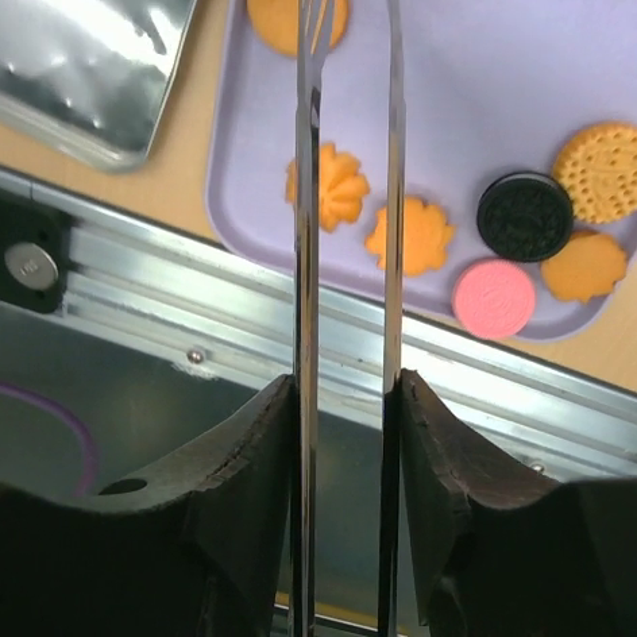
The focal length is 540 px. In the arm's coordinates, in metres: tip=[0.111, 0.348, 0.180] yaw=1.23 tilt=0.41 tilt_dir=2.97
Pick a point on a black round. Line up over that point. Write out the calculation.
Black round: at (524, 219)
Where the gripper would land: (376, 229)
Gap right in the picture: about 0.072 m
Gap up in the picture: about 0.009 m
Picture right, in the arm's axes = (cos(yaw), sin(yaw)) = (cos(1.23), sin(1.23)) = (0.334, 0.942)
Picture up, in the arm's axes = (-sin(yaw), cos(yaw)) = (-0.942, 0.334)
Move = gap right * picture right + gap up * picture up = 0.072 * (0.334, 0.942) + 0.009 * (-0.942, 0.334) = (0.016, 0.071) m
New position = tip + move = (0.111, 0.348) + (0.016, 0.071) = (0.127, 0.419) m
Length of the move = sqrt(0.016^2 + 0.071^2) = 0.073 m
Already lined up (within 0.02 m)? 0.073 >= 0.02, so no
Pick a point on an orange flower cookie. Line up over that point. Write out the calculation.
Orange flower cookie: at (428, 232)
Where the gripper would land: (376, 229)
Gap right in the picture: about 0.027 m
Gap up in the picture: about 0.000 m
Picture right, in the arm's axes = (cos(yaw), sin(yaw)) = (cos(1.23), sin(1.23)) = (0.334, 0.942)
Picture up, in the arm's axes = (-sin(yaw), cos(yaw)) = (-0.942, 0.334)
Move = gap right * picture right + gap up * picture up = 0.027 * (0.334, 0.942) + 0.000 * (-0.942, 0.334) = (0.009, 0.025) m
New position = tip + move = (0.111, 0.348) + (0.009, 0.025) = (0.120, 0.373) m
Length of the move = sqrt(0.009^2 + 0.025^2) = 0.027 m
Already lined up (within 0.02 m)? 0.027 >= 0.02, so no
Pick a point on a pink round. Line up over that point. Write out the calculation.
Pink round: at (494, 293)
Where the gripper would land: (376, 229)
Gap right in the picture: about 0.063 m
Gap up in the picture: about -0.035 m
Picture right, in the arm's axes = (cos(yaw), sin(yaw)) = (cos(1.23), sin(1.23)) = (0.334, 0.942)
Picture up, in the arm's axes = (-sin(yaw), cos(yaw)) = (-0.942, 0.334)
Move = gap right * picture right + gap up * picture up = 0.063 * (0.334, 0.942) + (-0.035) * (-0.942, 0.334) = (0.054, 0.048) m
New position = tip + move = (0.111, 0.348) + (0.054, 0.048) = (0.165, 0.396) m
Length of the move = sqrt(0.054^2 + 0.048^2) = 0.072 m
Already lined up (within 0.02 m)? 0.072 >= 0.02, so no
